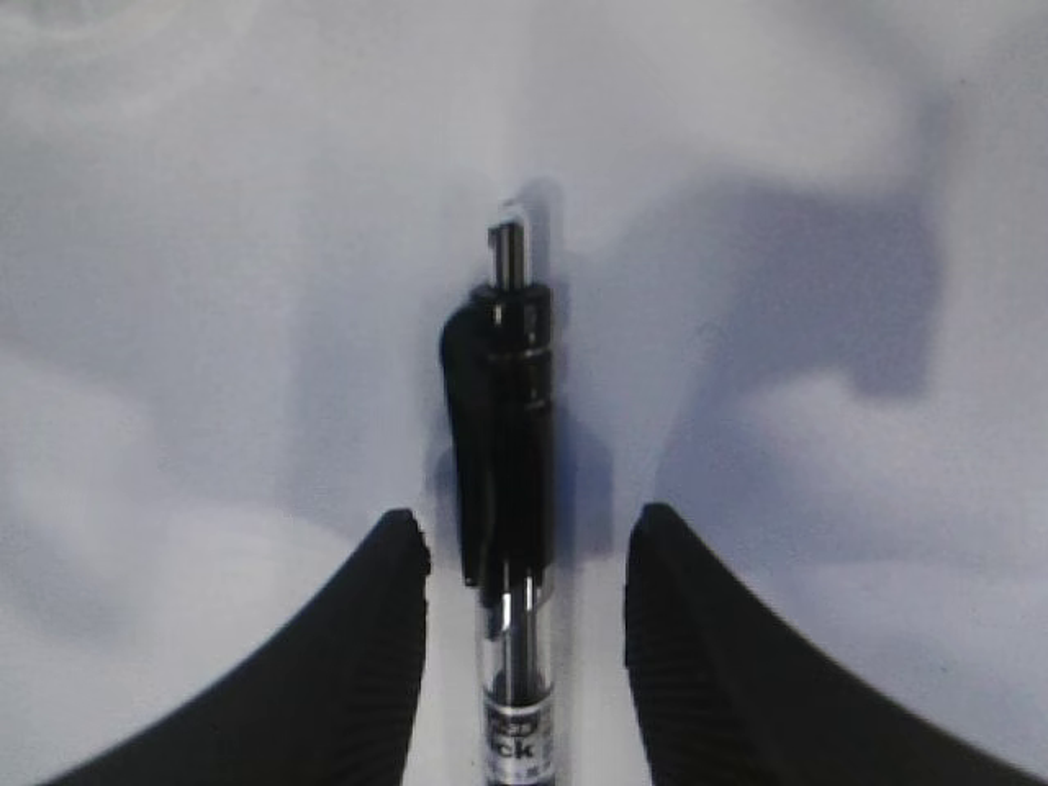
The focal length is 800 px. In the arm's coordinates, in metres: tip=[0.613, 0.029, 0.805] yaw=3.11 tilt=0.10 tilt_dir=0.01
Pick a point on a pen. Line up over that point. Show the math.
Pen: pixel (513, 426)
Spot straight below the gripper: (519, 530)
Offset right in the image ≈ -0.001 m
Offset up in the image ≈ 0.019 m
Image right, in the arm's axes = (cos(yaw), sin(yaw)) = (cos(3.11), sin(3.11)) = (-1.000, 0.032)
Image up, in the arm's axes = (-sin(yaw), cos(yaw)) = (-0.032, -1.000)
Move = offset right * image right + offset up * image up = -0.001 * (-1.000, 0.032) + 0.019 * (-0.032, -1.000) = (0.000, -0.019) m
Target = tip + move = (0.613, 0.029) + (0.000, -0.019) = (0.613, 0.010) m
Distance to move = sqrt(0.000^2 + (-0.019)^2) = 0.019 m
Lined up already (within 0.02 m)? 0.019 < 0.02, so yes
